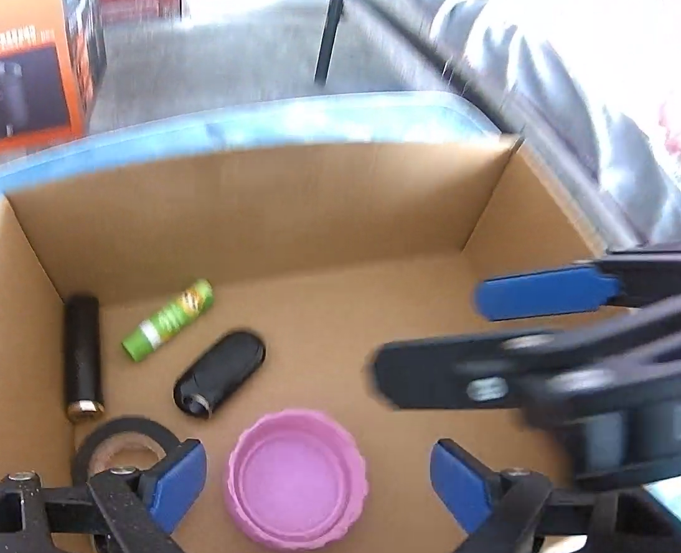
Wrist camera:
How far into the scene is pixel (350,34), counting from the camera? Close to 172.7cm.
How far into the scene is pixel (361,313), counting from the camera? Close to 31.2cm.
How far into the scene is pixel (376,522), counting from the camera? Close to 22.7cm.
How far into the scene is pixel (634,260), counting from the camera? Close to 13.5cm.
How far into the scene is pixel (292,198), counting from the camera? Close to 26.9cm.
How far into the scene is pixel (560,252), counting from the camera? Close to 26.9cm.
